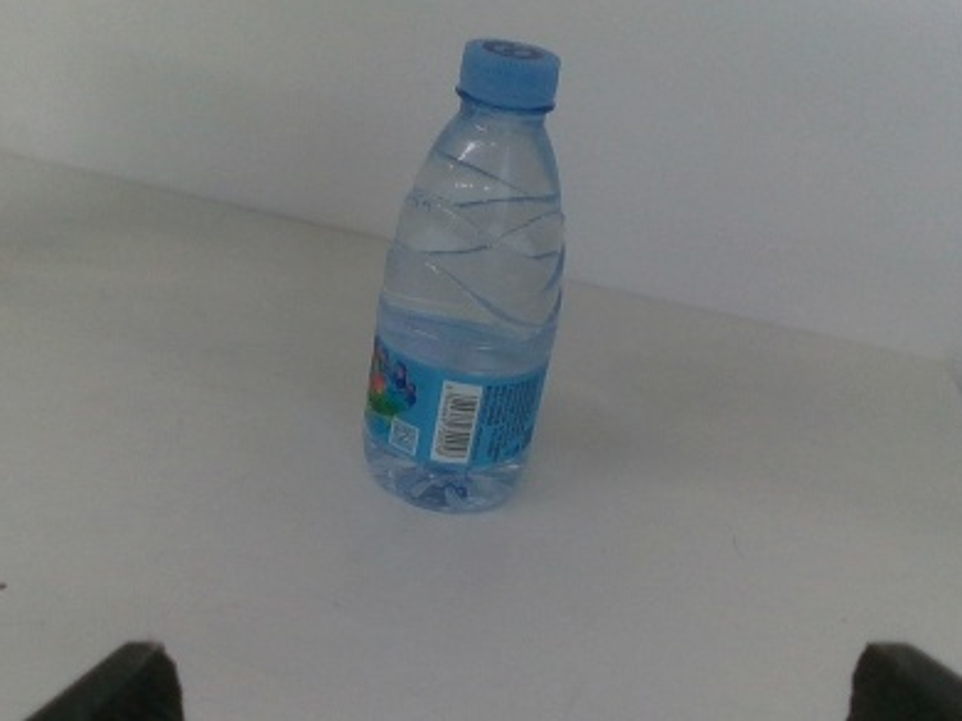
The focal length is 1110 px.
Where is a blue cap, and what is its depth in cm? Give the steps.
Position in the image: (508, 77)
Endpoints: (464, 66), (558, 84)
Span in pixels = sqrt((558 - 464)**2 + (84 - 66)**2) = 96 px
Real span ~ 3.1 cm
Depth = focal length * real span / span in pixels = 1110 * 3.1 / 96 = 35.8 cm
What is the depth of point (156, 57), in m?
0.608
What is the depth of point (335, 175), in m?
0.628
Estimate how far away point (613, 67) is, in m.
0.577
